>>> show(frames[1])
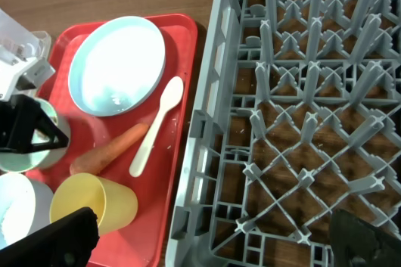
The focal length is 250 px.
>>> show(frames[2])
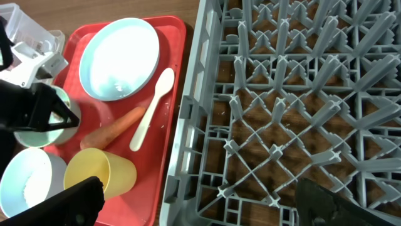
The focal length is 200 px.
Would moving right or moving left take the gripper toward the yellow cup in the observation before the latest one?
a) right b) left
b

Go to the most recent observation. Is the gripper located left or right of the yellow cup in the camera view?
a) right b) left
a

